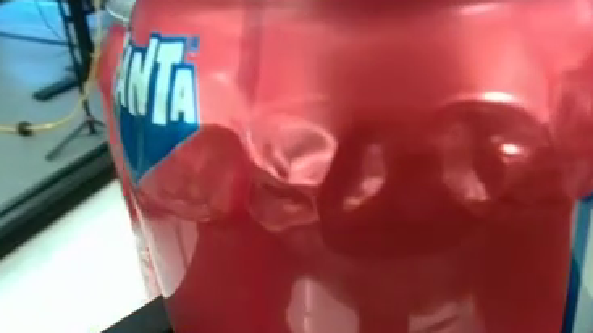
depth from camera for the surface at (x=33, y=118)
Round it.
2.45m
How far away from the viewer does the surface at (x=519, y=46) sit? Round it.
0.05m
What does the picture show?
A close-up of a shiny red drink container with a blue and white logo, with a floor, a yellow cable and black stand legs in the background.
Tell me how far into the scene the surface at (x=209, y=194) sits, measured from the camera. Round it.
0.06m
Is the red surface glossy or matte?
Glossy
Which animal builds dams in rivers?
The beaver
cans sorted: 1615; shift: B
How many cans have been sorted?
1615 cans
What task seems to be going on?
A gripper seems to be reaching for or handling a drink container.
